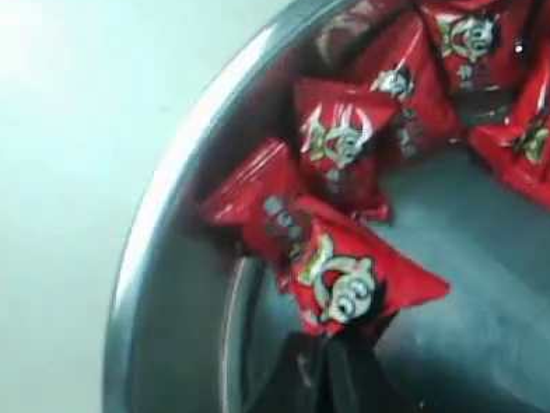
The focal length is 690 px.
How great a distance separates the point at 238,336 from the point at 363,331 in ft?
0.290

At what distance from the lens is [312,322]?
0.113 meters

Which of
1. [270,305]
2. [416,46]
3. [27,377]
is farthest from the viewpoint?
[27,377]

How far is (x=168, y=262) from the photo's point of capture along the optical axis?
0.575ft

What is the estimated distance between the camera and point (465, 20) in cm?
17.1

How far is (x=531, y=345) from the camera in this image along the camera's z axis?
183 mm

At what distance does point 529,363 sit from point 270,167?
0.087m

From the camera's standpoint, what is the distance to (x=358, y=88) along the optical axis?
6.96 inches

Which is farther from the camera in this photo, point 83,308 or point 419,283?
point 83,308

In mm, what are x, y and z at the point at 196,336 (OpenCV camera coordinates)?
(-21, 35, 186)

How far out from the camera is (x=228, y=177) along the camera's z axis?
7.03 inches

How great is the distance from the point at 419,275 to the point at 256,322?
92 millimetres

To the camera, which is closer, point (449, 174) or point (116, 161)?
point (449, 174)

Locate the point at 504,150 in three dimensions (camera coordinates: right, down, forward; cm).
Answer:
(6.1, -1.5, 17.8)

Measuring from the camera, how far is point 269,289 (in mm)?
199

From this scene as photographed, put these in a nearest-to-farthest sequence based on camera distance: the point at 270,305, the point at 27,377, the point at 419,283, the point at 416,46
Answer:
the point at 419,283
the point at 416,46
the point at 270,305
the point at 27,377

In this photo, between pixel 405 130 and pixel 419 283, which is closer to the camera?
pixel 419 283

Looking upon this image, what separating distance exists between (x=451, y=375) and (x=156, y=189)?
9.4cm

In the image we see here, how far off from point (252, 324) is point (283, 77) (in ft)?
0.232

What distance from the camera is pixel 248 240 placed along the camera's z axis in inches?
7.18

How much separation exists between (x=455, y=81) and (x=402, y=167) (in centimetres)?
2.7

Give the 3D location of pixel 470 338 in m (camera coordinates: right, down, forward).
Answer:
(0.054, 0.036, 0.187)

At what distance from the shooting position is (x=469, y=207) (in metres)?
0.189
